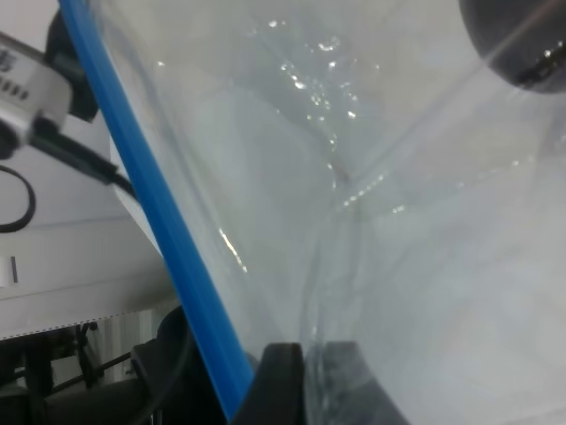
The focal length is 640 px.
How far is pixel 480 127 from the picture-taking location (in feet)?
0.940

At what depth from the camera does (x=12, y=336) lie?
1.882 m

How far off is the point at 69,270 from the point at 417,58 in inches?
66.50

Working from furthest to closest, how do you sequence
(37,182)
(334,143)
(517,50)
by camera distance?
1. (37,182)
2. (334,143)
3. (517,50)

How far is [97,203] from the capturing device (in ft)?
3.561

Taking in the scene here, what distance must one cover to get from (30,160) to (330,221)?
75.4 centimetres

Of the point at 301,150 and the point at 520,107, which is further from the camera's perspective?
the point at 301,150

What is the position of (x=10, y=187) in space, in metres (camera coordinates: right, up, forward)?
(-0.431, 0.039, 1.031)

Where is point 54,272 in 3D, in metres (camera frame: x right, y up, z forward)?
(-0.647, -0.170, 1.835)

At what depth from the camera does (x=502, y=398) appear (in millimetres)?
277

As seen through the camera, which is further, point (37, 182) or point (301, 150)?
point (37, 182)

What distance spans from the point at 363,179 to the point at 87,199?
809mm

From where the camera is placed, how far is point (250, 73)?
41.5 centimetres

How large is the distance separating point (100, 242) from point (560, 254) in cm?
169.1

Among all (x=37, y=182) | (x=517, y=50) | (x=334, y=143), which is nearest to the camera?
(x=517, y=50)

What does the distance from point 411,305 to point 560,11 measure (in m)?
0.149

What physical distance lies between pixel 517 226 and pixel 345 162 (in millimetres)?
115

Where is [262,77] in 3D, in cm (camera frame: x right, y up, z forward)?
(-1.3, 8.5, 41.1)

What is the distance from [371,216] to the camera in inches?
13.53

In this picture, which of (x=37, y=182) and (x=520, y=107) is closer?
(x=520, y=107)

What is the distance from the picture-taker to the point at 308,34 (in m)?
0.380

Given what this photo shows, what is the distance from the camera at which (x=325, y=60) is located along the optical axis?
37.2cm

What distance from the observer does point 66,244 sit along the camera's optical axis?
1.800 meters
